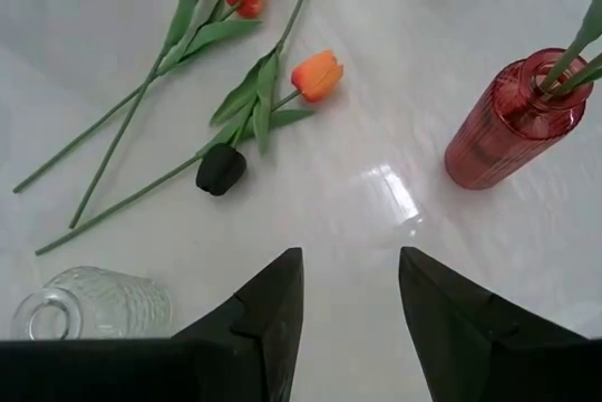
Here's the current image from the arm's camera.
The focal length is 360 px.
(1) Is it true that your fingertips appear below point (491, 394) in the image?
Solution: Nope
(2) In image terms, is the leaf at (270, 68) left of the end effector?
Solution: Yep
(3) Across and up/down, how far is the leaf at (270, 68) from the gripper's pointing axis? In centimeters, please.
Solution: 5.5 cm to the left, then 5.5 cm up
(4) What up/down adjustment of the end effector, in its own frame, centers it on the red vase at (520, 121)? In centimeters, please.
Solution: 2.8 cm up
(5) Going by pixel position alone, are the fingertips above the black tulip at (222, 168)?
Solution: Nope
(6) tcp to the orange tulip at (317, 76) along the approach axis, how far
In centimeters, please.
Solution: 23.1 cm
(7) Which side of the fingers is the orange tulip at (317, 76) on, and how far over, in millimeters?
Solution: 12 mm to the left
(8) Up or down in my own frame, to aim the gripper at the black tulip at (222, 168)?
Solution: Down
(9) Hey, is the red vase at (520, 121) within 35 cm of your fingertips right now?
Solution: Yep
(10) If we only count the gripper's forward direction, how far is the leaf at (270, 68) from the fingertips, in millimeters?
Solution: 255 mm
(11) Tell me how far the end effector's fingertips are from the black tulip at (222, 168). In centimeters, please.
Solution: 21.2 cm
